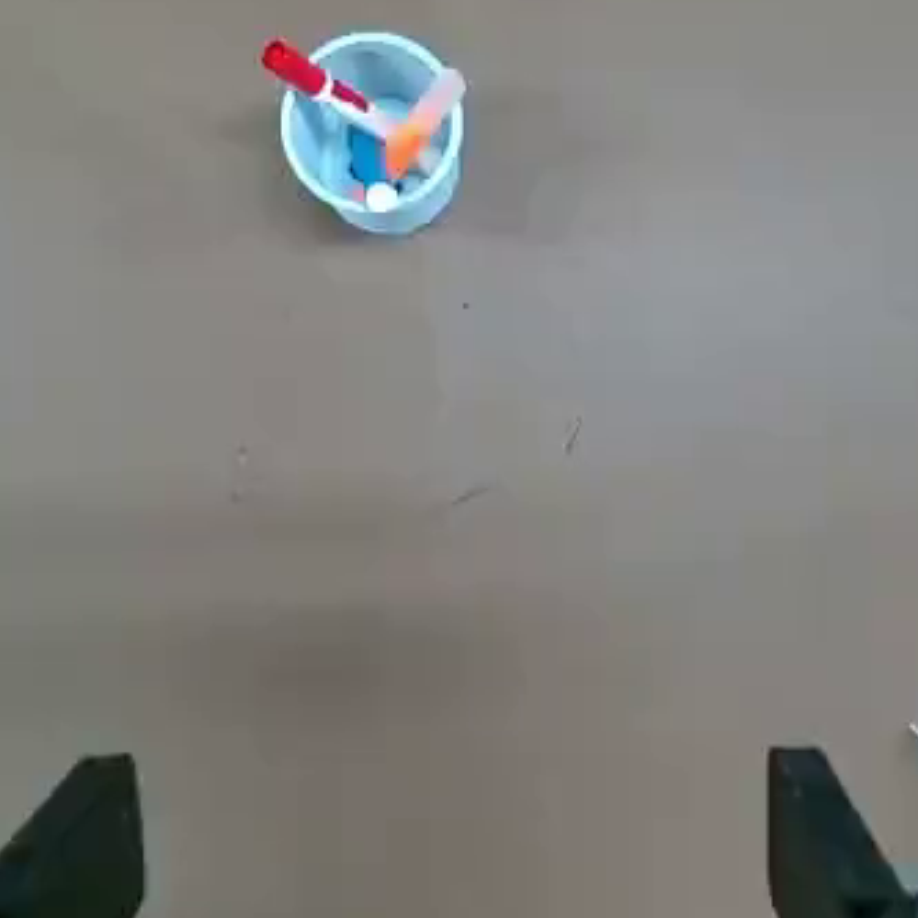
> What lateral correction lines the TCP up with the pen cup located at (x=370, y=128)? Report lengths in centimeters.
Estimate: 7.2 centimeters left.
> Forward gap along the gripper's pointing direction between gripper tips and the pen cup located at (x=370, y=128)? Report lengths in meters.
Estimated 0.417 meters.
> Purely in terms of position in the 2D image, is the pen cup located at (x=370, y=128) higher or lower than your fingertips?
In the 2D image, the pen cup located at (x=370, y=128) appears higher than the fingertips.
